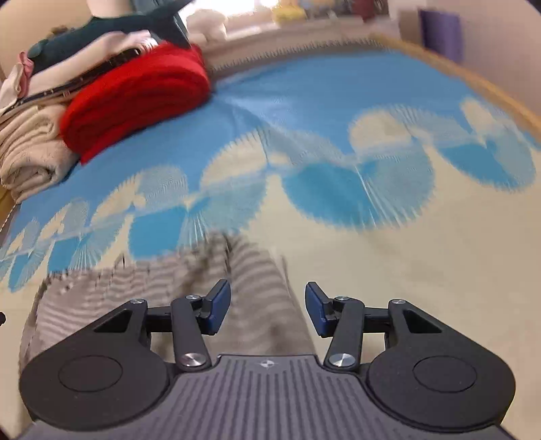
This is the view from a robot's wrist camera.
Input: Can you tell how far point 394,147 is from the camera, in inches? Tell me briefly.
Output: Point 394,147 sits 16.1 inches from the camera.
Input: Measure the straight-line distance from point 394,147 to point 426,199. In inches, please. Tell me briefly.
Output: Point 394,147 and point 426,199 sit about 5.4 inches from each other.
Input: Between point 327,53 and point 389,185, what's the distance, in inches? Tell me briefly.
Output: The distance of point 327,53 from point 389,185 is about 34.6 inches.
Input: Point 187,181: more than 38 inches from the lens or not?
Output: No
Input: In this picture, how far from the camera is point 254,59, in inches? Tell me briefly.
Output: Measured from the camera, point 254,59 is 41.0 inches away.
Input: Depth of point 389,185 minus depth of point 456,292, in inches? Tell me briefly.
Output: Measured from the camera, point 389,185 sits behind point 456,292 by 5.1 inches.
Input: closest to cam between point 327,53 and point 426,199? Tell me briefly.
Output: Measured from the camera, the closer of point 327,53 and point 426,199 is point 426,199.
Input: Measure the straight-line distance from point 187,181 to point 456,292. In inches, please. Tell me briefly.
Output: The distance of point 187,181 from point 456,292 is about 19.4 inches.
